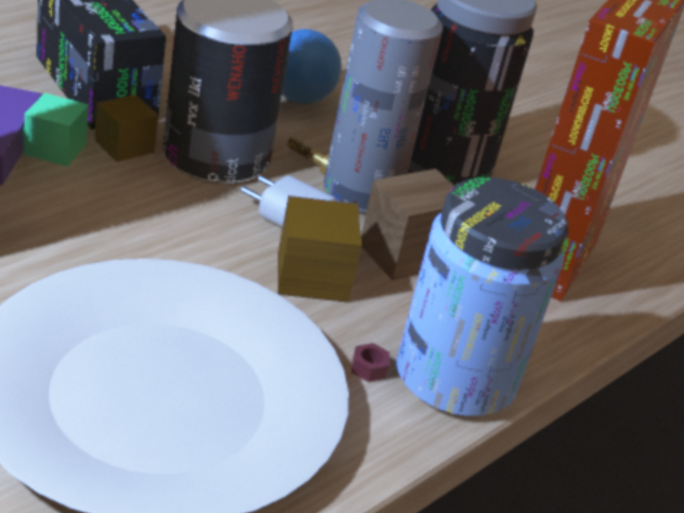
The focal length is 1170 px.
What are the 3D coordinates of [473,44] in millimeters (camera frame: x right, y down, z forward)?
(84, -135, 744)

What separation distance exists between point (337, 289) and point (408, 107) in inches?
4.97

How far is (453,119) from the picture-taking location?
0.776 metres

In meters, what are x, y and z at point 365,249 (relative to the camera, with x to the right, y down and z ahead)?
(0.015, -0.005, 0.737)

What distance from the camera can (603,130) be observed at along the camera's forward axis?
66.2cm

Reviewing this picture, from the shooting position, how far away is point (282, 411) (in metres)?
0.597

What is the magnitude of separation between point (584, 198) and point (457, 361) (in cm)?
14.8

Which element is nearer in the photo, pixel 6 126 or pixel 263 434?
pixel 263 434

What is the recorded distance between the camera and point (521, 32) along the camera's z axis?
2.464 feet

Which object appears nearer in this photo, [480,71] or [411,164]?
[480,71]

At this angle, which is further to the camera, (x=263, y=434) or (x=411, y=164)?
(x=411, y=164)

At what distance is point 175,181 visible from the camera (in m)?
0.763

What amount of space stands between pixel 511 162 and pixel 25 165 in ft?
1.139

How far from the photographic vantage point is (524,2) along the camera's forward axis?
0.757m

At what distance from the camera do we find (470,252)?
1.871ft

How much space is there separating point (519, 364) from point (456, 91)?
0.734 feet

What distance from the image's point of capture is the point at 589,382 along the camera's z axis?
2.267ft

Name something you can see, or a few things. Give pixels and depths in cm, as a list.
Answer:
- can (381, 97): 71.6 cm
- ball (311, 67): 83.9 cm
- block (402, 220): 69.5 cm
